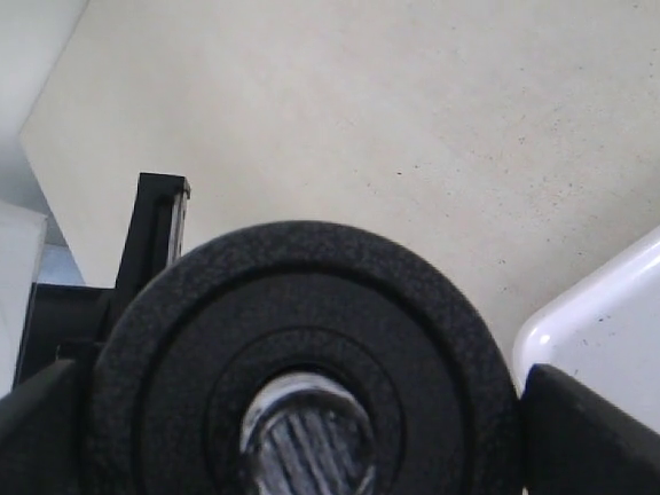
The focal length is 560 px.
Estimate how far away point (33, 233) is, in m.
0.202
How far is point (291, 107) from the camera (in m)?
0.483
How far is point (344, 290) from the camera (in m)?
0.106
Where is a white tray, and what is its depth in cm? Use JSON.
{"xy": [607, 331], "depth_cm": 30.0}
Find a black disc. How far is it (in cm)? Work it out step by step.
Position in the image: (303, 390)
Edges: (93, 386), (511, 386)
Span in the image = 511 - 93 = 418 px
Physical span: about 7.6 cm
Distance from the camera = focal length * physical span / span in the image = 560 * 7.6 / 418 = 10.2 cm
